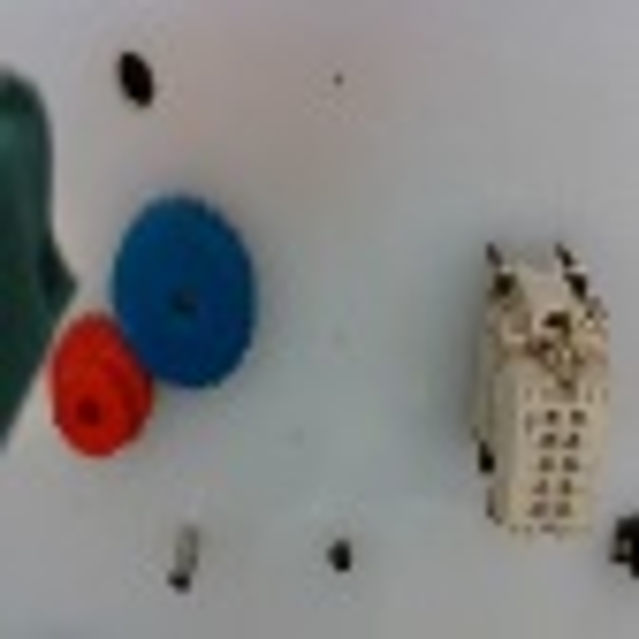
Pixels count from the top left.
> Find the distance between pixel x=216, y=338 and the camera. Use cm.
33.3
